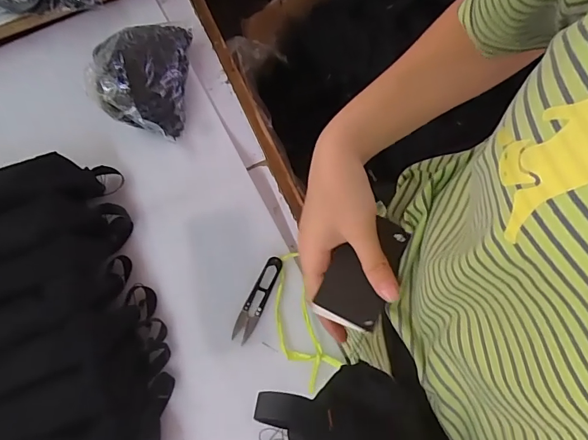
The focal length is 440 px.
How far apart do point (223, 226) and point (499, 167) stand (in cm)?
38.1

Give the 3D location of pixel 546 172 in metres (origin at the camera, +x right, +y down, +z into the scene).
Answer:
(0.103, -0.019, 0.179)

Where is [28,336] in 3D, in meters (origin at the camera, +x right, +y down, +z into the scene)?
(-0.257, 0.113, 0.425)

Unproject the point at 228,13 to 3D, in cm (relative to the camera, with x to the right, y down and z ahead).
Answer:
(-21.9, -69.6, 147.2)

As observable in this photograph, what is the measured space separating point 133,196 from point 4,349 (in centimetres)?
21.5

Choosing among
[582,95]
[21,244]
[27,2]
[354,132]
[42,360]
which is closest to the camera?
[582,95]

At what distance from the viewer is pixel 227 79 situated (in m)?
0.613

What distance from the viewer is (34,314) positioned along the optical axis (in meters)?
0.431

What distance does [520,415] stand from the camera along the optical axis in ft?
0.761

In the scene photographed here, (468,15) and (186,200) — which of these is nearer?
(468,15)

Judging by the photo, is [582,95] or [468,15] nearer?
[582,95]

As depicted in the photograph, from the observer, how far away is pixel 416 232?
33.3cm

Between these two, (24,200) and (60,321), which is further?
(24,200)

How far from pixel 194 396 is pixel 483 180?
15.55 inches

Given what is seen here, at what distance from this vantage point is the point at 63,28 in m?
0.602

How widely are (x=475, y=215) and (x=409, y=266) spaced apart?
91mm

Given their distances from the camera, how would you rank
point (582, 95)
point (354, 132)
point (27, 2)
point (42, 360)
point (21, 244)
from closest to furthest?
point (582, 95) < point (354, 132) < point (42, 360) < point (21, 244) < point (27, 2)

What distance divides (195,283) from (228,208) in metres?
0.100

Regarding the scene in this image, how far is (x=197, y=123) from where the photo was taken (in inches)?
23.10

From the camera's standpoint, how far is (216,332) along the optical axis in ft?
1.635

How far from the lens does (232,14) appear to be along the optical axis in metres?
1.490

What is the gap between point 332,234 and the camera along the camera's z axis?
12.60 inches

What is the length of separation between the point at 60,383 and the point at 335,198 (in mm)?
317
